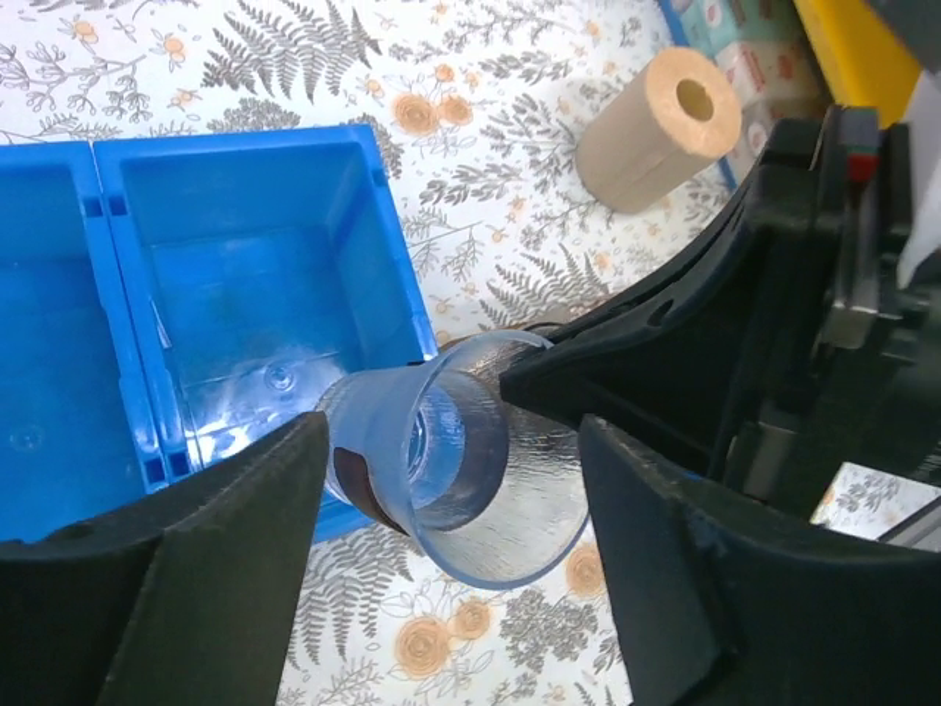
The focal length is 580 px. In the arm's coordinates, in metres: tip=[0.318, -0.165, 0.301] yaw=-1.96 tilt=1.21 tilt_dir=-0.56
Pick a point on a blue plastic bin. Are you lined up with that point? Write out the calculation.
Blue plastic bin: pixel (266, 265)
Spot straight below the gripper: (418, 442)
Offset right in the image ≈ -0.035 m
Offset up in the image ≈ 0.160 m
Image right, in the arm's axes = (cos(yaw), sin(yaw)) = (cos(-1.96), sin(-1.96)) = (-0.379, -0.925)
Image up, in the arm's axes = (-sin(yaw), cos(yaw)) = (0.925, -0.379)
Move = offset right × image right + offset up × image up = -0.035 × (-0.379, -0.925) + 0.160 × (0.925, -0.379) = (0.161, -0.028) m
New position = tip + move = (0.318, -0.165) + (0.161, -0.028) = (0.479, -0.193) m
Length of the move = √(0.161² + (-0.028)²) = 0.163 m
Lined up (within 0.02 m)? 0.163 ≥ 0.02, so no
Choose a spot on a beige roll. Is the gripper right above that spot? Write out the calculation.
Beige roll: pixel (671, 124)
Spot straight below the gripper: (418, 442)
Offset right in the image ≈ 0.253 m
Offset up in the image ≈ 0.292 m
Image right, in the arm's axes = (cos(yaw), sin(yaw)) = (cos(-1.96), sin(-1.96)) = (-0.379, -0.925)
Image up, in the arm's axes = (-sin(yaw), cos(yaw)) = (0.925, -0.379)
Move = offset right × image right + offset up × image up = 0.253 × (-0.379, -0.925) + 0.292 × (0.925, -0.379) = (0.174, -0.345) m
New position = tip + move = (0.318, -0.165) + (0.174, -0.345) = (0.492, -0.510) m
Length of the move = √(0.174² + (-0.345)²) = 0.386 m
Lined up (within 0.02 m)? 0.386 ≥ 0.02, so no
